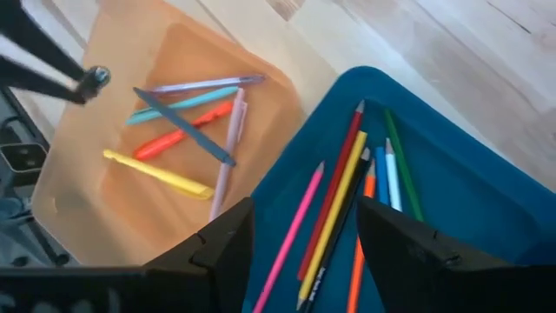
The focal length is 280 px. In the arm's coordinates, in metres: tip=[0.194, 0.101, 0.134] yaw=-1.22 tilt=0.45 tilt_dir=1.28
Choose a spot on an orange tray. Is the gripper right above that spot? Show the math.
Orange tray: at (87, 174)
Where the gripper would land: (350, 166)
Gap right in the picture ≈ -0.308 m
Gap up in the picture ≈ -0.023 m
Picture right, in the arm's axes = (cos(yaw), sin(yaw)) = (cos(-1.22), sin(-1.22)) = (0.344, -0.939)
Picture up, in the arm's axes = (-sin(yaw), cos(yaw)) = (0.939, 0.344)
Move = gap right · picture right + gap up · picture up = -0.308 · (0.344, -0.939) + (-0.023) · (0.939, 0.344) = (-0.128, 0.281) m
Target = tip + move = (0.194, 0.101) + (-0.128, 0.281) = (0.066, 0.382) m
Distance to move = √((-0.128)² + 0.281²) = 0.309 m
Lined up (within 0.02 m)? 0.309 ≥ 0.02, so no
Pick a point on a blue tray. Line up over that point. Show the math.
Blue tray: at (470, 200)
Where the gripper would land: (350, 166)
Gap right in the picture ≈ 0.091 m
Gap up in the picture ≈ -0.024 m
Picture right, in the arm's axes = (cos(yaw), sin(yaw)) = (cos(-1.22), sin(-1.22)) = (0.344, -0.939)
Picture up, in the arm's axes = (-sin(yaw), cos(yaw)) = (0.939, 0.344)
Move = gap right · picture right + gap up · picture up = 0.091 · (0.344, -0.939) + (-0.024) · (0.939, 0.344) = (0.009, -0.094) m
Target = tip + move = (0.194, 0.101) + (0.009, -0.094) = (0.203, 0.007) m
Distance to move = √(0.009² + (-0.094)²) = 0.094 m
Lined up to begin with (within 0.02 m)? 0.094 ≥ 0.02, so no
